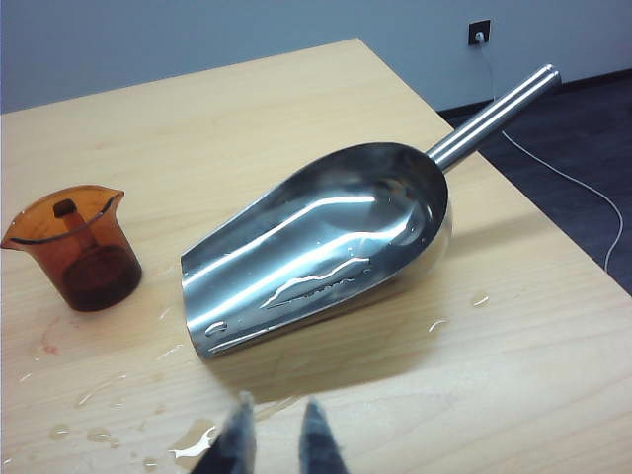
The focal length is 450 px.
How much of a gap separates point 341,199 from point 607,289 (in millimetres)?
159

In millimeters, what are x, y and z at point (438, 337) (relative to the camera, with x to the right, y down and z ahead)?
(62, 54, 237)

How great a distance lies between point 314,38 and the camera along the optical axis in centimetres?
164.9

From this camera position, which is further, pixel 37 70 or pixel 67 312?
pixel 37 70

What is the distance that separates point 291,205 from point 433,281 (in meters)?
0.102

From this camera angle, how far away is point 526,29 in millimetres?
1871

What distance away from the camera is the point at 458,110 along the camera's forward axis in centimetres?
201.8

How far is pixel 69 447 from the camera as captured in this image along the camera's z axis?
217mm

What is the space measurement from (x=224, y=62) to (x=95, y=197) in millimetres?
1461

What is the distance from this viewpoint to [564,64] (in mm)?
2015

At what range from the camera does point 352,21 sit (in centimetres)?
166.0

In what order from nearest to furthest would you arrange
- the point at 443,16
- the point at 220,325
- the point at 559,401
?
the point at 559,401 → the point at 220,325 → the point at 443,16

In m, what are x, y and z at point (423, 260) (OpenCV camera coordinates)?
(0.051, 0.012, 0.225)

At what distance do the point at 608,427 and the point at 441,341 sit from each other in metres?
0.078

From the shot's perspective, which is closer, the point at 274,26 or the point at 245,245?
the point at 245,245

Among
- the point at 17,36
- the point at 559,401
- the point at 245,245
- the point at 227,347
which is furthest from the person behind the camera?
the point at 17,36

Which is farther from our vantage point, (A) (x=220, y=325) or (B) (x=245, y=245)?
(B) (x=245, y=245)

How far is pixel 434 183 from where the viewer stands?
9.97 inches

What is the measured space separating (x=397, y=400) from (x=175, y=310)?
14.6 cm

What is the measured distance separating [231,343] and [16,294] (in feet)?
0.602

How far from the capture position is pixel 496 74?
6.439 ft

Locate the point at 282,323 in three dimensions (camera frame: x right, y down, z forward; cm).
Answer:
(-2.0, 4.6, 23.7)

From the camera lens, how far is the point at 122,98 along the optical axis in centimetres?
60.1
